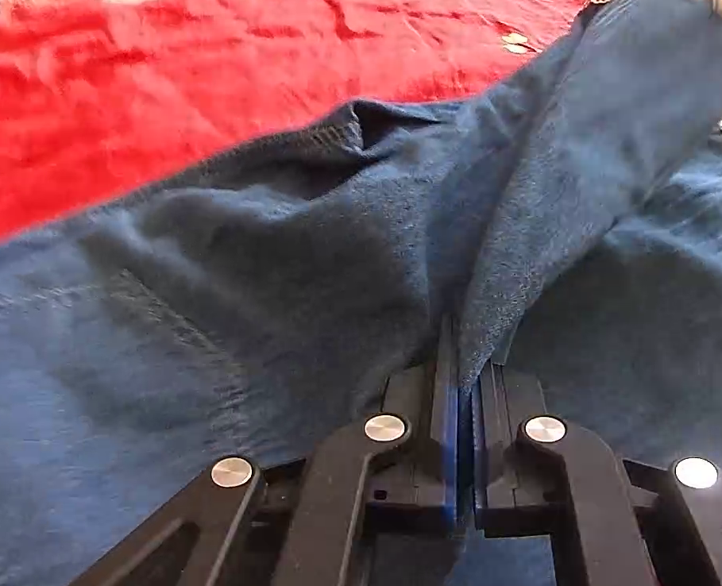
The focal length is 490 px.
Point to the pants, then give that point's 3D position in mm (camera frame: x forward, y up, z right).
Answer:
(227, 291), at (150, -1, -42)

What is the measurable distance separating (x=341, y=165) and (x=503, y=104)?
0.069 m

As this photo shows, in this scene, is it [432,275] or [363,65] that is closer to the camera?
[432,275]

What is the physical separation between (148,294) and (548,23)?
1.043ft

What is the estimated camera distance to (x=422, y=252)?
14.6 cm

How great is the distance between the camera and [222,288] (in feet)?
0.493

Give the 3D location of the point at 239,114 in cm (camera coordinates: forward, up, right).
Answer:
(23.1, 8.7, -6.4)

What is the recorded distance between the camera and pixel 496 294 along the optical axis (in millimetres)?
125

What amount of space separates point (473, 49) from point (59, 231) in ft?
0.812

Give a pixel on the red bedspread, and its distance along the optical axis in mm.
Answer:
[276, 38], 270 mm

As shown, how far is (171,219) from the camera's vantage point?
16.0 cm

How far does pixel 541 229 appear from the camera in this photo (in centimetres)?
13.6

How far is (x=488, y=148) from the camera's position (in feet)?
0.543

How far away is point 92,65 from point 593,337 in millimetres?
317

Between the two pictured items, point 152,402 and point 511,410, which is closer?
point 511,410

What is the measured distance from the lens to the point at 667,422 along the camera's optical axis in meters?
0.137

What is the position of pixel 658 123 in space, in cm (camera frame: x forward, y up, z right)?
(14.4, 6.0, 10.7)

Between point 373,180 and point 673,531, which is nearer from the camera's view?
point 673,531

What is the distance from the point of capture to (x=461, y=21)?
0.940 feet
